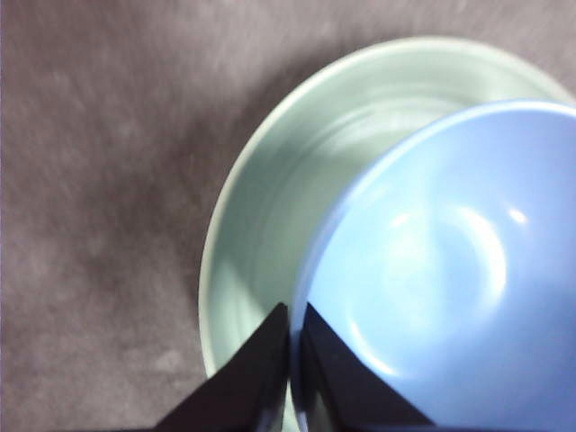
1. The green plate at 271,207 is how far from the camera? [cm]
16.0 cm
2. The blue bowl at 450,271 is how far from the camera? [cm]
16.3 cm
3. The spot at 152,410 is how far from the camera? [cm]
15.5 cm
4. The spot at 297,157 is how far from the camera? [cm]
16.5 cm
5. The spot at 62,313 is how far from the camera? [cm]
14.8 cm
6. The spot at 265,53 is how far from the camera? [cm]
17.0 cm
